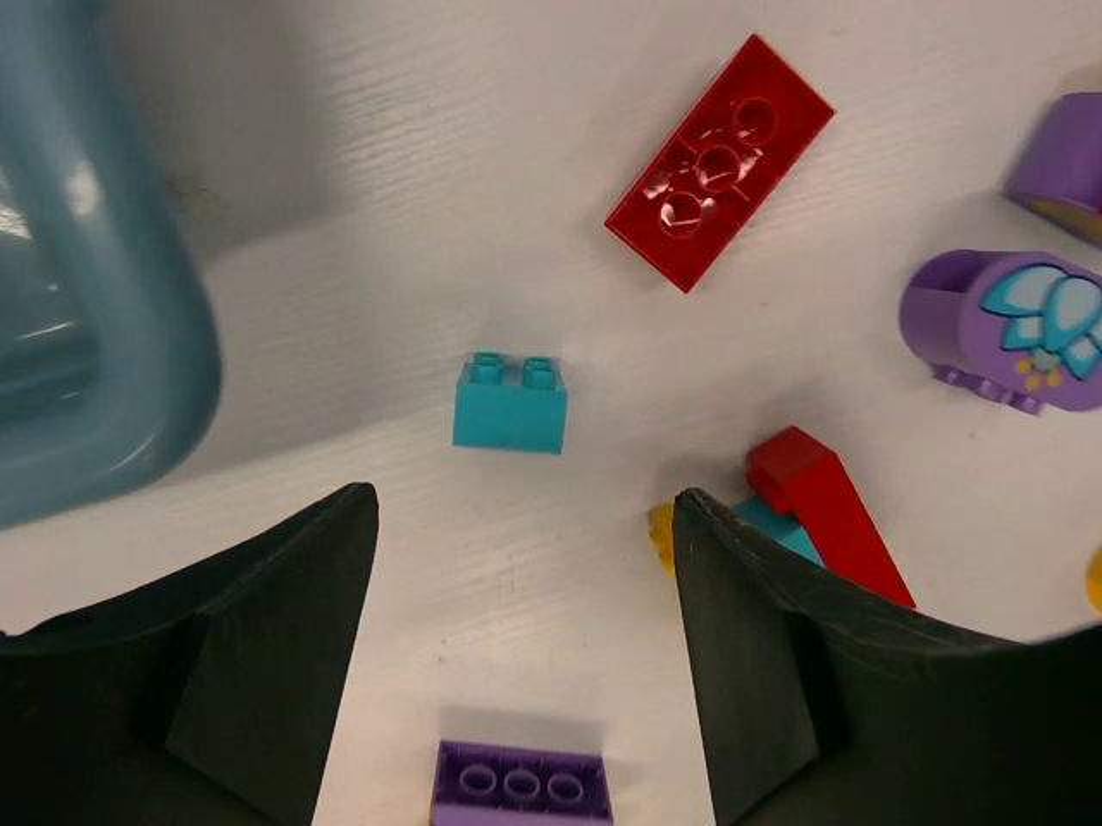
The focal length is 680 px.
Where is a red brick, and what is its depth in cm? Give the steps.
Position in the image: (722, 164)
Edges: (644, 258), (795, 70)
Size in the image = √((795 - 644)² + (258 - 70)²) = 241 px
Physical size ≈ 6.4 cm
Distance from the camera = focal length · physical size / size in the image = 680 · 6.4 / 241 = 18.1 cm
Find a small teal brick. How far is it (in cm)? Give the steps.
Position in the image: (512, 405)
Edges: (455, 397), (566, 407)
Size in the image = √((566 - 455)² + (407 - 397)²) = 111 px
Physical size ≈ 3.1 cm
Distance from the camera = focal length · physical size / size in the image = 680 · 3.1 / 111 = 19.0 cm
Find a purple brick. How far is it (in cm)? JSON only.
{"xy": [519, 787], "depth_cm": 24.2}
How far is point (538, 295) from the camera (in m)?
0.212
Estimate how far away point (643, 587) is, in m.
0.241
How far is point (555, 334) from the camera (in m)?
0.215
